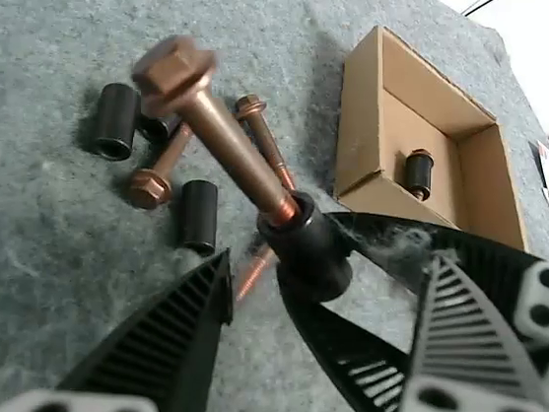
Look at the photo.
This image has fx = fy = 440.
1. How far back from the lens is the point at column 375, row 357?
120 millimetres
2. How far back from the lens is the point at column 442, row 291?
102 millimetres
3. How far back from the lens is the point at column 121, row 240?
187 millimetres
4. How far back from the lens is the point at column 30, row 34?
203 millimetres
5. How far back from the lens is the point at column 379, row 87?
298 millimetres
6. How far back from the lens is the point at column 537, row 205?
492 millimetres
